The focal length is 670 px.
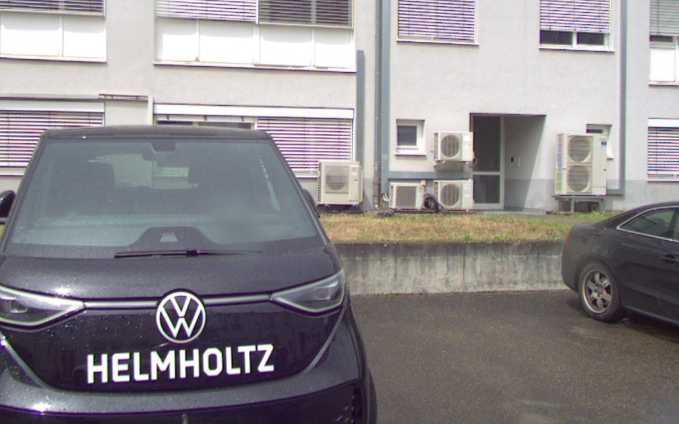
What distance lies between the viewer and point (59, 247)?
10.2 feet

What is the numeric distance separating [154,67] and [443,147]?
6.25 meters

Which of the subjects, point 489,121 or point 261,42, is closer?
point 261,42

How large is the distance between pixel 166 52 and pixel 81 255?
36.1ft

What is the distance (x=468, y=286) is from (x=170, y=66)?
7.42 meters

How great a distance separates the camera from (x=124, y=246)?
3075 mm

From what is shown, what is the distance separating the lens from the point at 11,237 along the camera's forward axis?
3076 mm

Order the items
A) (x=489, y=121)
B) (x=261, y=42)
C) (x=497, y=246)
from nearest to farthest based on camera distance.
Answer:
(x=497, y=246) < (x=261, y=42) < (x=489, y=121)

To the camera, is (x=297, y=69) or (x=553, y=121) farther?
(x=553, y=121)

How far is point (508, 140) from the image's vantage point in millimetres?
17437

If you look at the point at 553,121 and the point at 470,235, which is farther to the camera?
the point at 553,121

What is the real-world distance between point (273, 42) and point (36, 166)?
1082 cm

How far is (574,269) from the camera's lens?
8.40 m

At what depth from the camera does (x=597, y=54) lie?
16.2 m

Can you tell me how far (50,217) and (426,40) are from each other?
1174cm

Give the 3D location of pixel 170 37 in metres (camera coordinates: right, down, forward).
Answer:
(-3.47, -3.44, 13.27)

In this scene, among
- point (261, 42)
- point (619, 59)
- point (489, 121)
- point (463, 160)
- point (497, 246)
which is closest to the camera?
point (497, 246)

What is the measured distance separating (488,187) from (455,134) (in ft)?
13.6

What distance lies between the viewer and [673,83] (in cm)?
1688

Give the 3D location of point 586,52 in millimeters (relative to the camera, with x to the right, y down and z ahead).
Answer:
(5559, -3523, 16141)

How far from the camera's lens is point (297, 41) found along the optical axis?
14124 millimetres

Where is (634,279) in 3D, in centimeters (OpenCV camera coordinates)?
(295, 65, 738)

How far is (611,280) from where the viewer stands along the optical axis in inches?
307
